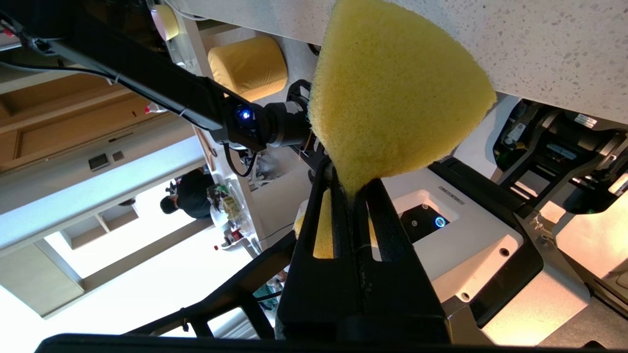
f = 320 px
[request] Along the viewing direction, how far away is point (146, 296), in metres? Digits only.
[reply] 3.44
[request] Tell me the distance from the camera to point (32, 228). In metres, please. Digits only.
[reply] 2.90
[request] At what distance from the camera does point (43, 257) appear, in metres? Digits only.
[reply] 3.07
